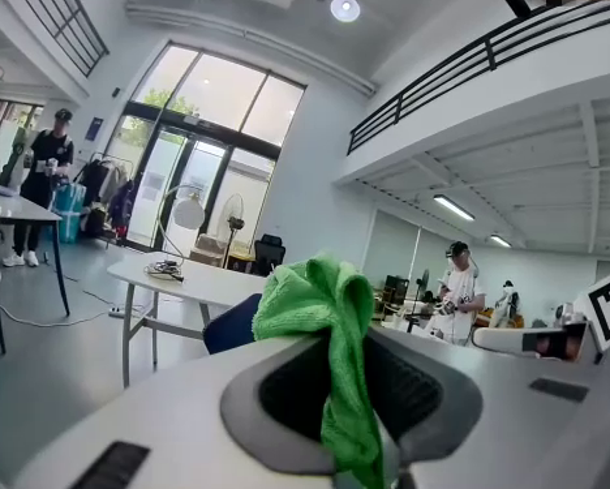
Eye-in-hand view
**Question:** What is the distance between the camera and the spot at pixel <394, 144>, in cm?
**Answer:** The camera is 211.3 centimetres from the spot at pixel <394, 144>.

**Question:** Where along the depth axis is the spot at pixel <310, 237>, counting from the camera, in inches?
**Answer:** The depth is 153.7 inches.

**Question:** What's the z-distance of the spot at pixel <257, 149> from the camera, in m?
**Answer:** 3.682 metres from the camera.

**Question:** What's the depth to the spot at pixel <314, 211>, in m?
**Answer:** It's about 3.875 metres away.

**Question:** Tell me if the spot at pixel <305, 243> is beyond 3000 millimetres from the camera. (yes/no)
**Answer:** yes

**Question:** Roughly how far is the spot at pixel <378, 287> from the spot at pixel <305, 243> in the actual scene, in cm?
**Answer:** They're about 211.6 centimetres apart.

